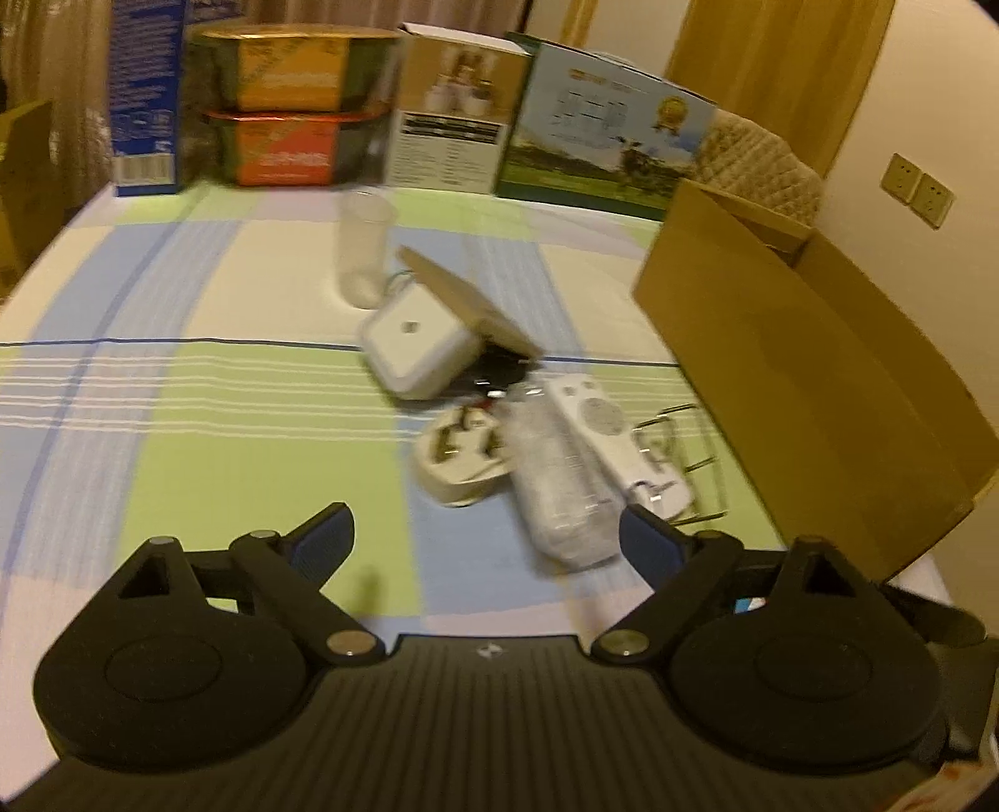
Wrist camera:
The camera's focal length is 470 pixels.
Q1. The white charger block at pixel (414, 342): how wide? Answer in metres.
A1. About 0.058 metres.

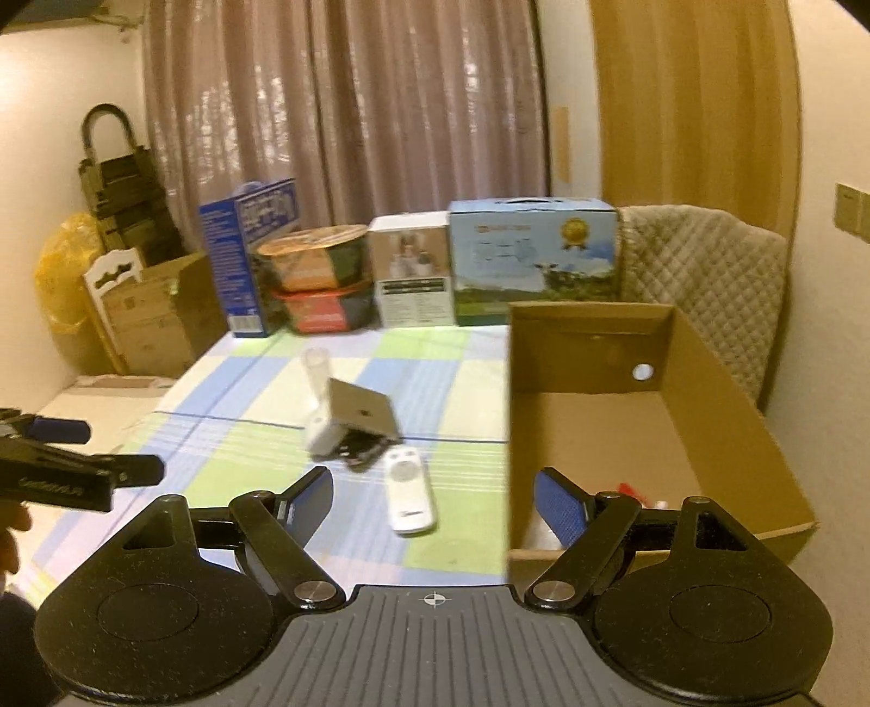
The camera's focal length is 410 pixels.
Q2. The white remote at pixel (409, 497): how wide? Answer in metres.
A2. About 0.043 metres.

